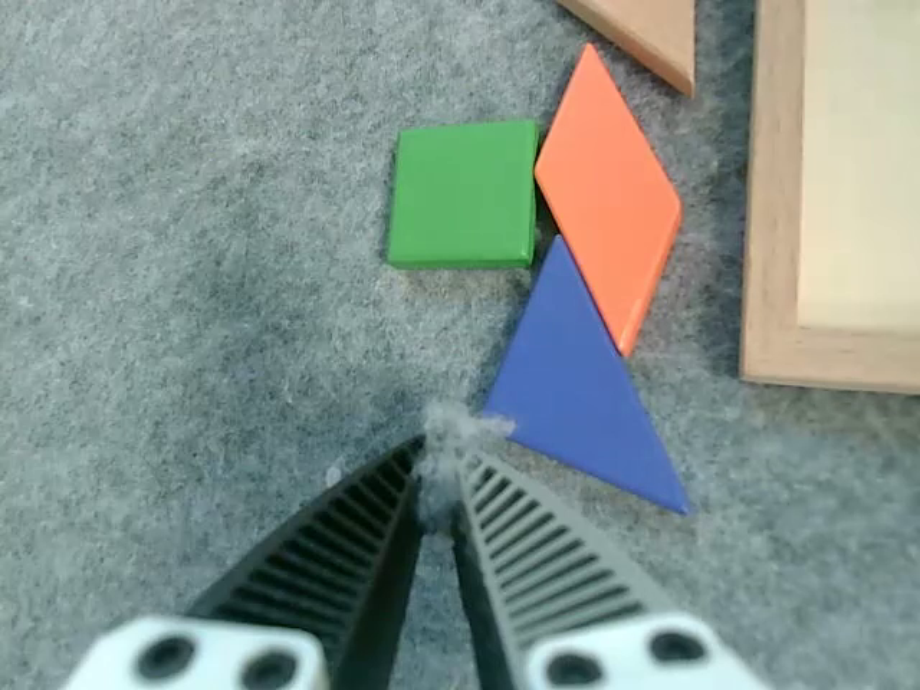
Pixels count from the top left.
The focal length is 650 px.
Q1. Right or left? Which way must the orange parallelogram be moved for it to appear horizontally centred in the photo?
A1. Left.

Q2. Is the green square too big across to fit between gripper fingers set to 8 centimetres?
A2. No.

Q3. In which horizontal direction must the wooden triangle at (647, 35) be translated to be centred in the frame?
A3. Left.

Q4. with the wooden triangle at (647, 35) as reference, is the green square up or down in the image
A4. Down.

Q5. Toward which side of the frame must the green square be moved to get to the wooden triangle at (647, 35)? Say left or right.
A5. Right.

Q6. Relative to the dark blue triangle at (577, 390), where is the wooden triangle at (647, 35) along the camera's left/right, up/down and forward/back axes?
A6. Right: 1.8 centimetres, up: 8.0 centimetres, forward: 1.0 centimetres.

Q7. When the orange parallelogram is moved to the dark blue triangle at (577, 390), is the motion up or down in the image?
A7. Down.

